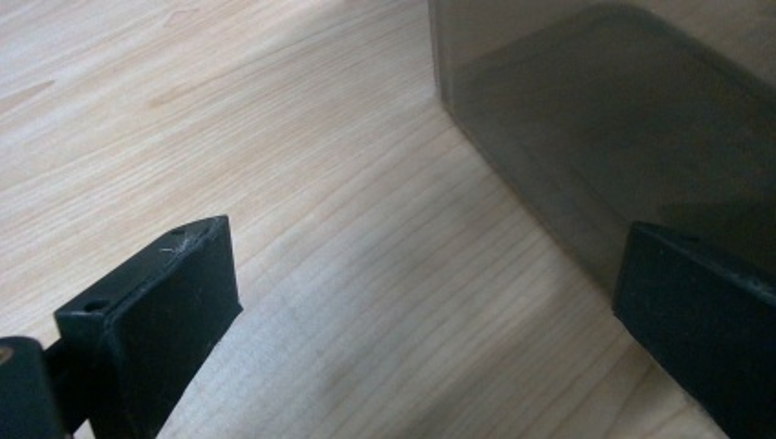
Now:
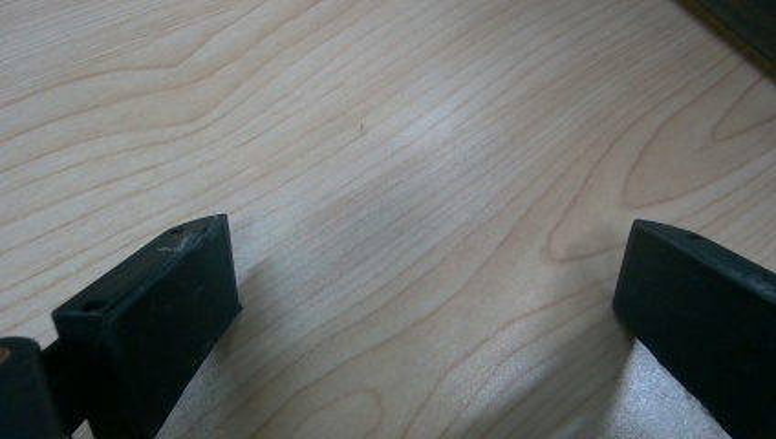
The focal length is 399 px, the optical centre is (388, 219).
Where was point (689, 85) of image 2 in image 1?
[579, 380]
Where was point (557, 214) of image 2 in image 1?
out of view
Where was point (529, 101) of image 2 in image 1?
[410, 416]
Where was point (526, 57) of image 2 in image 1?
[411, 353]
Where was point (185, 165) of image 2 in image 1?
out of view
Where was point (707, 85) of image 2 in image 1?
[598, 379]
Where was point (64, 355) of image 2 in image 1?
on the gripper
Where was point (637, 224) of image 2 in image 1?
on the gripper
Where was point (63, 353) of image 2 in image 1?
on the gripper
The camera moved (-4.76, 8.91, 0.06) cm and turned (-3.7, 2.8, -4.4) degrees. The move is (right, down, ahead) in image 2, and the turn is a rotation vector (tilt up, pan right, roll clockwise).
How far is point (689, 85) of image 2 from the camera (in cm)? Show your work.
In image 1: (579, 380)
Lens distortion: small
Corrected for the turn = (579, 380) rotated by (3.7, -2.8, 4.4) degrees = (540, 360)
Disparity in y = 360 − 85 = 275 px
Pixels from centre = 360 − 219 = 141 px
Depth = (focal length × move down − pixels from centre × move ahead) / disparity = (399 × 8.91 − 141 × 0.06) / 275 = (3555.09 − 8.46) / 275 = 3546.63 / 275 = 12.9 cm
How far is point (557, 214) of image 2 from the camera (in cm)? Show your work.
In image 1: out of view, so can't triangulate
Estimated depth ≈ 10.7 cm
